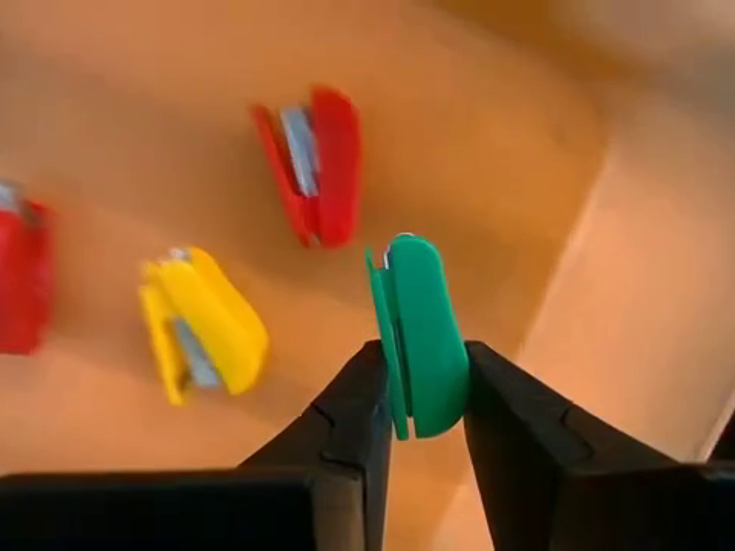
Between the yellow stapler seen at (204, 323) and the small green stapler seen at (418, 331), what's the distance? approximately 63 millimetres
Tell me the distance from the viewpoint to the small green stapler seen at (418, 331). approximately 95 millimetres
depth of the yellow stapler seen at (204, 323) approximately 131 millimetres
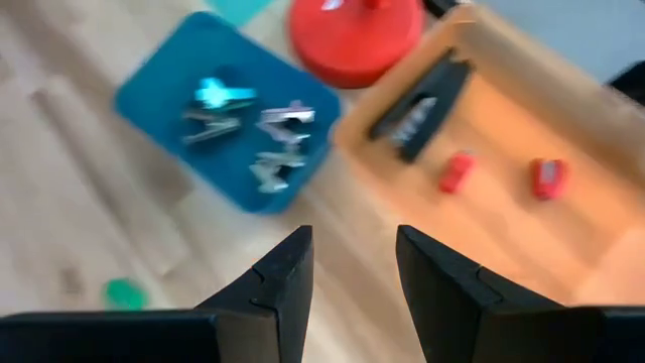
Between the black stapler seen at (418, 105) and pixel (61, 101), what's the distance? approximately 403 millimetres
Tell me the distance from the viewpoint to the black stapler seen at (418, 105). approximately 308 millimetres
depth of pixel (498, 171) approximately 314 millimetres
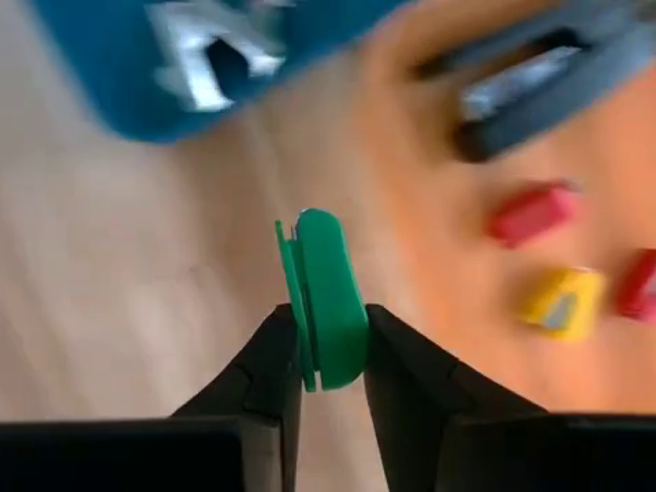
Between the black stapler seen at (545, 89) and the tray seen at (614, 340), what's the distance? approximately 149 millimetres
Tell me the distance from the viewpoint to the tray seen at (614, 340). approximately 258 millimetres
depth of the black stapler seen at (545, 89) approximately 201 millimetres
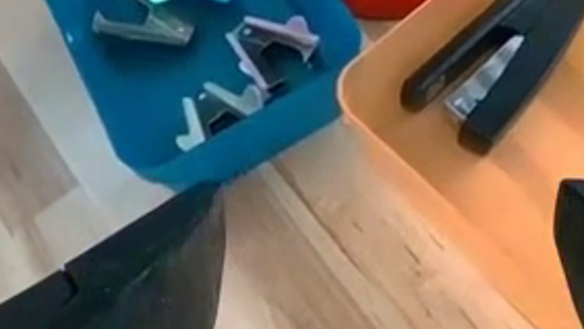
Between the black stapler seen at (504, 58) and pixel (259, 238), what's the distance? approximately 157 millimetres
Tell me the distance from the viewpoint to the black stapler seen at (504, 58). approximately 339 millimetres
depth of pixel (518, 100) approximately 326 millimetres
